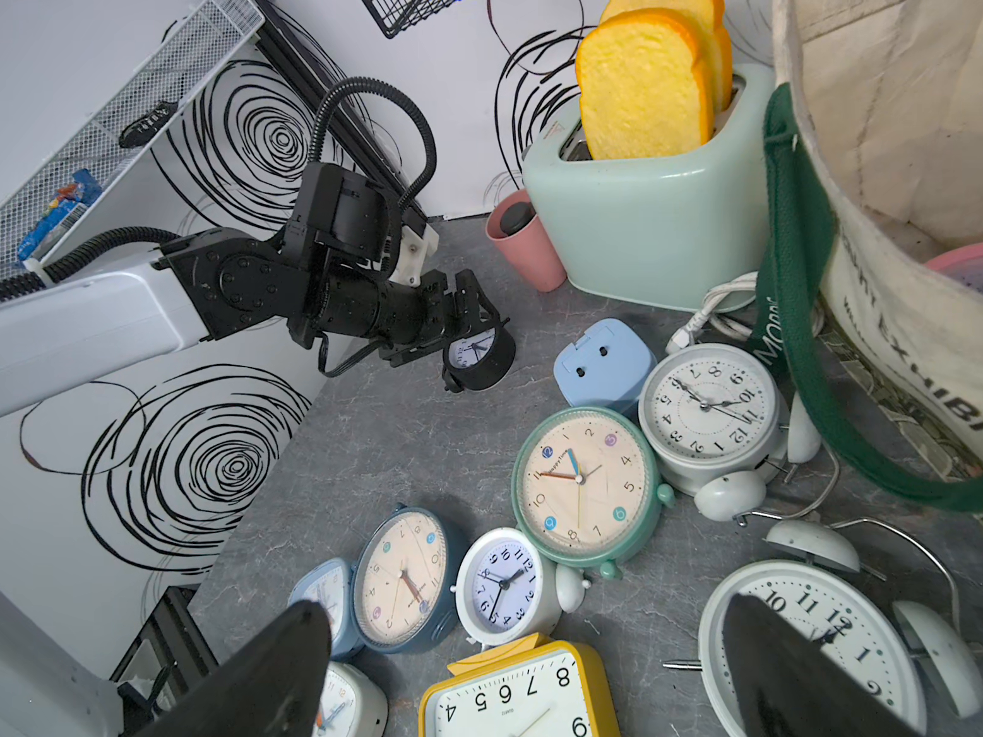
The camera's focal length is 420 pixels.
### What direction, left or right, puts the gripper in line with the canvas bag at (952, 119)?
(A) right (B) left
A

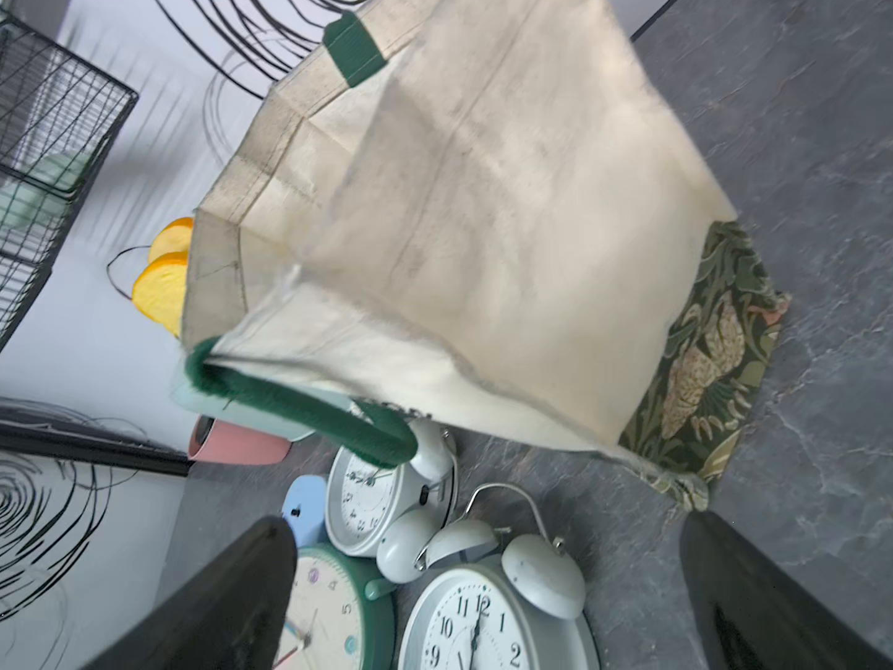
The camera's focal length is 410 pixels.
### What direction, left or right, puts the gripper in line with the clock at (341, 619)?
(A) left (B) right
A

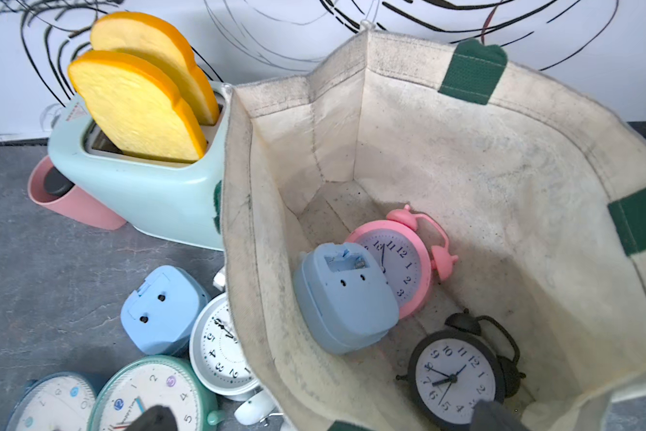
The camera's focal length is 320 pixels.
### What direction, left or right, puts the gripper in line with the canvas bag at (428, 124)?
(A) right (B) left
A

